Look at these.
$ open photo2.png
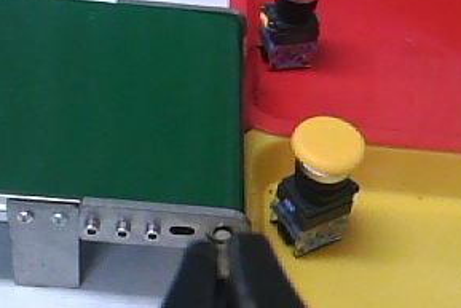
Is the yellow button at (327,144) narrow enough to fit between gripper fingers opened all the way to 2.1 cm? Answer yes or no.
No.
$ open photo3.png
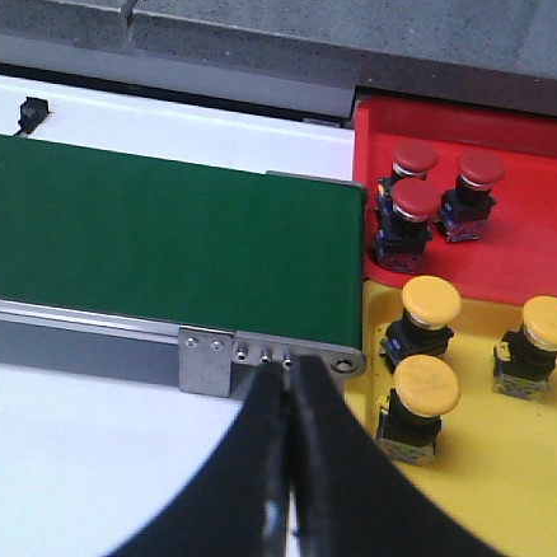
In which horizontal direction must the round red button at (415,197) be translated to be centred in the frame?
Left.
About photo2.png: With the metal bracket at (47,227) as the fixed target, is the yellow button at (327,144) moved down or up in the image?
Down.
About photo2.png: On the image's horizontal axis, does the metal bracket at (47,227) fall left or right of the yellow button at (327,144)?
Left.
